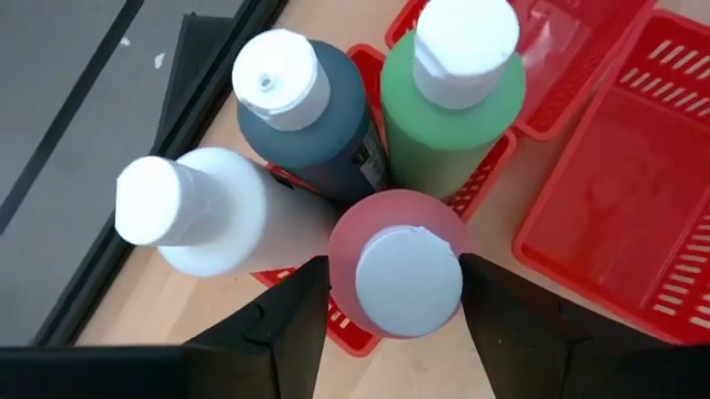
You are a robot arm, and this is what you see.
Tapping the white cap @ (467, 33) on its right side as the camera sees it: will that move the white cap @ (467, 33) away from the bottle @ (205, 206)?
No
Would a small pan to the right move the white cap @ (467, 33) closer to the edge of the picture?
No
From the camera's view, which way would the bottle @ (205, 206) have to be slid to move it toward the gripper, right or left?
Right
